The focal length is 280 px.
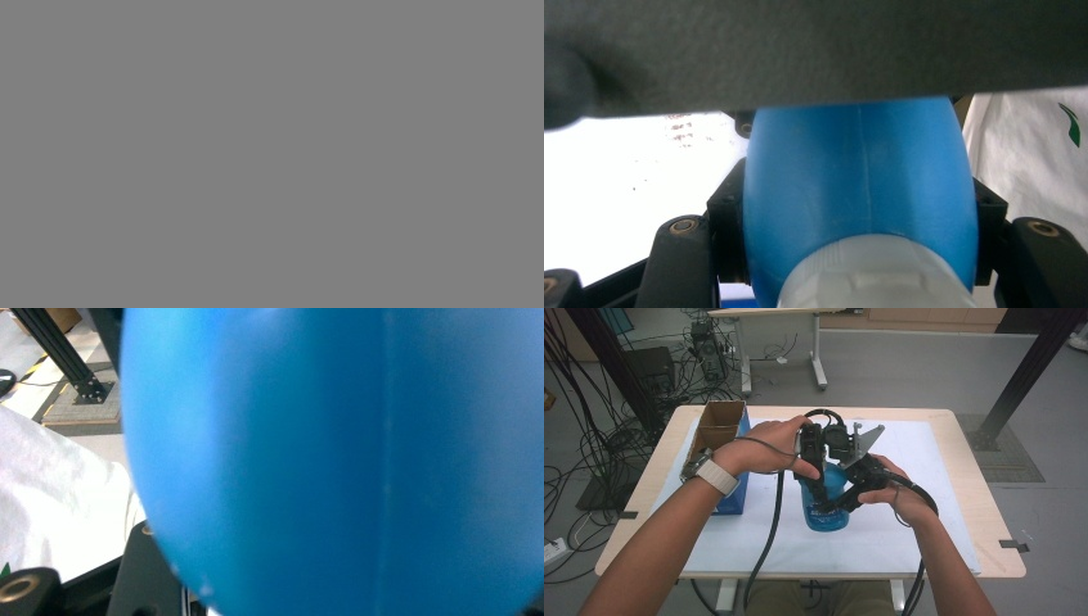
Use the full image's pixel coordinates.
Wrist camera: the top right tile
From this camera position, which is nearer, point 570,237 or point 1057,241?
point 1057,241

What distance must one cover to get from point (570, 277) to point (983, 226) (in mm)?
100

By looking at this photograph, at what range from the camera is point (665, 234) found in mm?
68

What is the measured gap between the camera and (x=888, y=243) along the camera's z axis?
2.27 inches

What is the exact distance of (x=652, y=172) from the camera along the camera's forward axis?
1.009ft

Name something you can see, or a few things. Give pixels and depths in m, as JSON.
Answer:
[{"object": "white cap", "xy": [878, 274], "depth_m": 0.050}]

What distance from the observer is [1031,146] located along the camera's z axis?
343 mm

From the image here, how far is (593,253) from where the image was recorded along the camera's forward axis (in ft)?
1.052

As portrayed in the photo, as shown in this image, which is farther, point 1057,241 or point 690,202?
point 690,202

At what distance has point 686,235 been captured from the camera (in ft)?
0.223

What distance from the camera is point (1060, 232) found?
0.068 meters

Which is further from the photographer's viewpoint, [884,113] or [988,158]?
[988,158]

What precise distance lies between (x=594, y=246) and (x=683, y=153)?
154mm

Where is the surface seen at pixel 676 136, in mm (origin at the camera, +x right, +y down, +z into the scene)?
(-152, -19, 302)

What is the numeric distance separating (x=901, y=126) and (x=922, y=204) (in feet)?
0.062

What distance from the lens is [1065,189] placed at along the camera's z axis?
331 mm

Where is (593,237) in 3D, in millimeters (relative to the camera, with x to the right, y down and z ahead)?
(-256, 95, 317)
